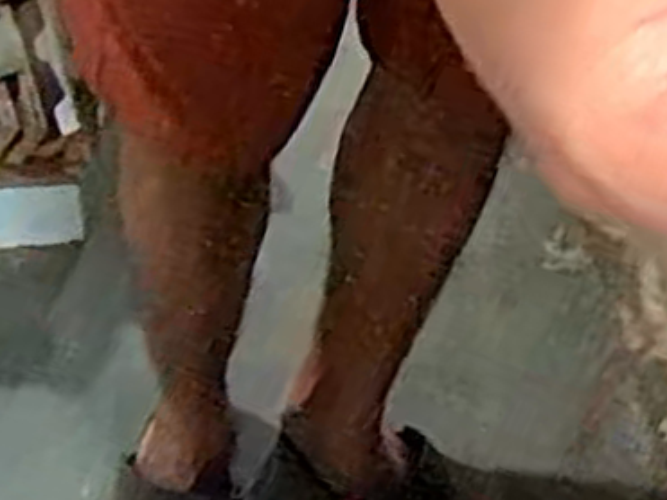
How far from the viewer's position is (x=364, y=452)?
106.0 cm

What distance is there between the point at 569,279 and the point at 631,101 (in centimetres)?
100.3

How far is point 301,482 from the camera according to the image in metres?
1.048

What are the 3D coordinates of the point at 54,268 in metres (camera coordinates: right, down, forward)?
(-0.255, 0.017, 1.155)

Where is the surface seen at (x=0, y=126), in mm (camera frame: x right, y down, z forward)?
(-285, -106, 1080)

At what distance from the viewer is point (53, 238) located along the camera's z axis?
1152 mm

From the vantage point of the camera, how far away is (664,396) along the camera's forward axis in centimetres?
114.7

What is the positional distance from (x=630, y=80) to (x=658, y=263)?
1.042 metres

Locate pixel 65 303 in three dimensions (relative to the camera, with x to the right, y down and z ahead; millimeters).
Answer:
(-244, 48, 1148)

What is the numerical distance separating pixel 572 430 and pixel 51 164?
509 millimetres

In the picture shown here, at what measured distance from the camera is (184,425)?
3.390 feet

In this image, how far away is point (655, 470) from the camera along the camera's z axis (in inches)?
44.23

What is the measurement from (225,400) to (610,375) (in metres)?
0.347

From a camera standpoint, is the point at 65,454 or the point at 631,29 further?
the point at 65,454

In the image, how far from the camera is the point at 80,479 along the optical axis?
1.104 metres

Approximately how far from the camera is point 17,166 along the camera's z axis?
108.9 centimetres

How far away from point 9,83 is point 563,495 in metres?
0.593

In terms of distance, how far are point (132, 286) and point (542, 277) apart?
36.7cm

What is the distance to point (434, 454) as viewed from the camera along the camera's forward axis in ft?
3.540
